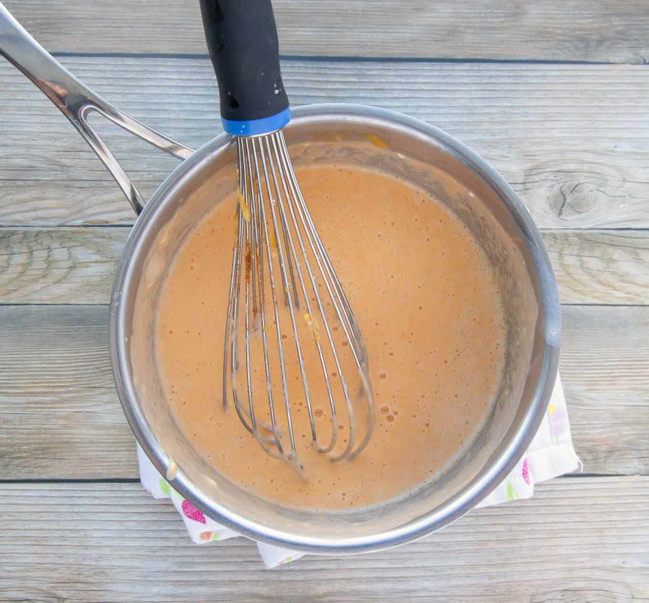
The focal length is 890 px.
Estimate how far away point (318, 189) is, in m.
0.42
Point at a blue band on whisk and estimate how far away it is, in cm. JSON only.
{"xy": [257, 124], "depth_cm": 33.6}
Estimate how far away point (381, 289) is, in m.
0.42
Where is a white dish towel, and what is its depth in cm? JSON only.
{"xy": [514, 487], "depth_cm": 44.4}
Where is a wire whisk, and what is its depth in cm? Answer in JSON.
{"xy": [304, 291], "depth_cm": 37.8}
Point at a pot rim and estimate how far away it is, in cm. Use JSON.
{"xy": [443, 509], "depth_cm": 37.0}
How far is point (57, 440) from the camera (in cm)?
45.3
